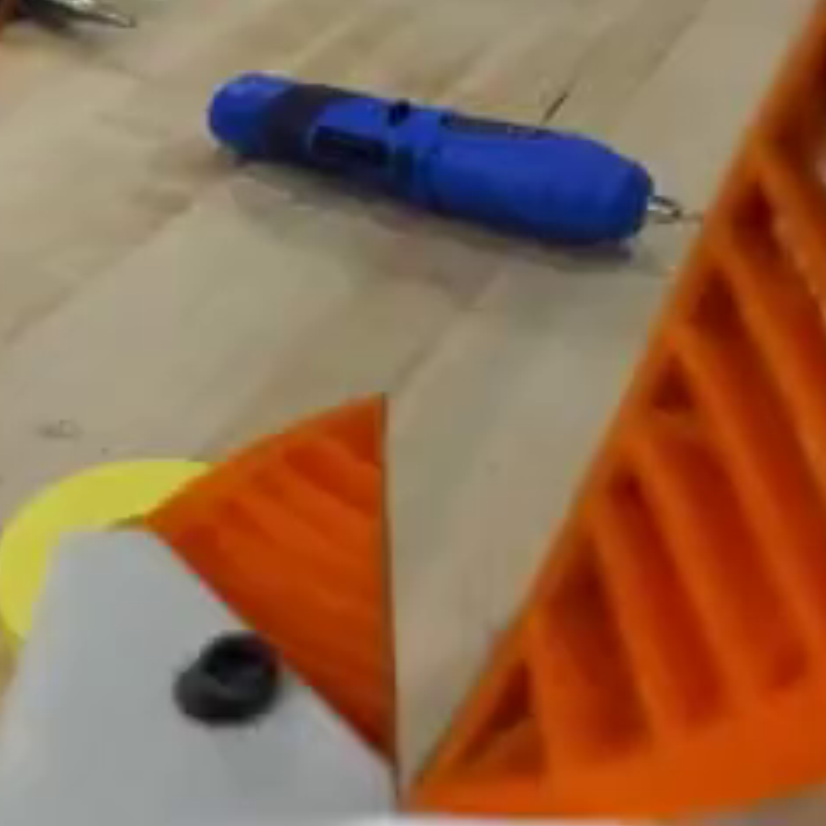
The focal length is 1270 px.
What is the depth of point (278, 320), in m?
0.504
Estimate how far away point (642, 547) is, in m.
0.131
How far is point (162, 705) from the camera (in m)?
0.106
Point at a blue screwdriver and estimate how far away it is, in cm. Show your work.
Location: (516, 176)
Edge pixels: (210, 111), (681, 215)
Span in the image = √((681 − 210)² + (215 − 111)²) = 482 px
Actual span ≈ 22.7 cm
Distance from the camera = focal length × actual span / span in the image = 1270 × 22.7 / 482 = 59.8 cm
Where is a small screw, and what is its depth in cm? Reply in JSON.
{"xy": [229, 684], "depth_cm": 10.7}
